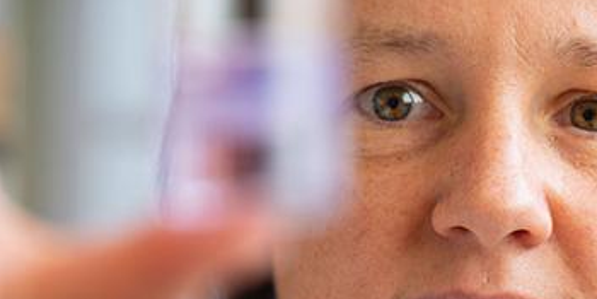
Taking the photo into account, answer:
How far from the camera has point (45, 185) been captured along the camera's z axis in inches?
134

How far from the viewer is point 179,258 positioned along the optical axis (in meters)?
0.55

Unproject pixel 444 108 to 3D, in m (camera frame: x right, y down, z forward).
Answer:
(0.10, -0.03, 1.05)

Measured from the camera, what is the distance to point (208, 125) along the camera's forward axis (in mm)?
551

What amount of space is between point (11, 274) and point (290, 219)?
111 mm

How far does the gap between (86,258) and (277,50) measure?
0.10 metres

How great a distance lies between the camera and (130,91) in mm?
3471

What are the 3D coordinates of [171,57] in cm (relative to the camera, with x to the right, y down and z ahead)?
(-5, -3, 59)

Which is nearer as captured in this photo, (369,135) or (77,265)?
(77,265)

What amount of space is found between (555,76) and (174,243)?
1.79 ft

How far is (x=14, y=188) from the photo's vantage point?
3.40 meters

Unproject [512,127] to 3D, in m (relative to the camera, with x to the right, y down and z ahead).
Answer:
(0.14, -0.01, 1.00)

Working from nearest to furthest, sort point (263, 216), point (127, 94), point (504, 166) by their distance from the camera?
point (263, 216) → point (504, 166) → point (127, 94)

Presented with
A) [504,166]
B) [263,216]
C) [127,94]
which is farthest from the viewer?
[127,94]

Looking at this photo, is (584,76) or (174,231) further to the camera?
(584,76)

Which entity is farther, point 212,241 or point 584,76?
point 584,76

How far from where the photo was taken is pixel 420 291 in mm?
1044

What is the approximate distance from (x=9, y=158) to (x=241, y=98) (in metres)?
2.86

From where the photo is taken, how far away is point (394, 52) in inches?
41.8

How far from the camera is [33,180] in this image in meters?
3.42

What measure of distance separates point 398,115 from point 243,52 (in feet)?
1.74

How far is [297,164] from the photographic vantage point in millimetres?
559

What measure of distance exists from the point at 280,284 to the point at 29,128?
2.34m
